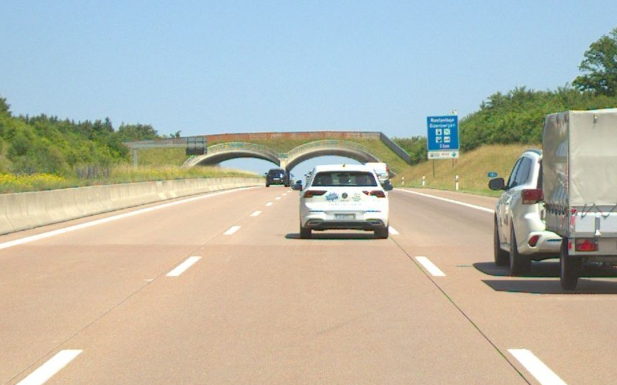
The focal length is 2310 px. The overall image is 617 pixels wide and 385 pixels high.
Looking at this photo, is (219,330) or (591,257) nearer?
(219,330)

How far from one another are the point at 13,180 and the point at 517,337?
101ft

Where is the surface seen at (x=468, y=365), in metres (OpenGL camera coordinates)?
(1.19, -1.27, -17.15)

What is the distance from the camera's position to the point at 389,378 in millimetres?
16024

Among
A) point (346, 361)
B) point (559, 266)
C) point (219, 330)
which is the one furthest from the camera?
point (559, 266)

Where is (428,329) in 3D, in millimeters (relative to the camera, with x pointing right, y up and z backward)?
(1065, -1202, -20429)

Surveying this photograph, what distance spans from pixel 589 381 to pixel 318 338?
4050 mm

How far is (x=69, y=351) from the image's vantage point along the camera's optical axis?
18393mm

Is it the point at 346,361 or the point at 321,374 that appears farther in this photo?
the point at 346,361

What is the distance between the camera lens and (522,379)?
52.6ft

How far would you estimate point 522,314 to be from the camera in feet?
74.1

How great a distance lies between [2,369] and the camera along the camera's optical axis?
660 inches

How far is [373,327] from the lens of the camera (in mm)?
20942

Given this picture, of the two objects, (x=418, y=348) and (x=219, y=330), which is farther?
(x=219, y=330)

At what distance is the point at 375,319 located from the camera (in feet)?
72.4

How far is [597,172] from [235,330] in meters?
5.84

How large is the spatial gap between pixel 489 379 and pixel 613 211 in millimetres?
8812

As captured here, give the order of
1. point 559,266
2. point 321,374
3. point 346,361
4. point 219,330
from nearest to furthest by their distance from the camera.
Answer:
point 321,374 < point 346,361 < point 219,330 < point 559,266

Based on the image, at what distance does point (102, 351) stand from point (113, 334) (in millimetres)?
1694

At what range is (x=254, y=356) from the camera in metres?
17.7

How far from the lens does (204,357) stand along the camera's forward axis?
17726mm

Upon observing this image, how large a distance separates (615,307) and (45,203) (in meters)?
30.4

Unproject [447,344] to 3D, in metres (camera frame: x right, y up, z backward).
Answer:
(1.15, -1.24, -19.03)
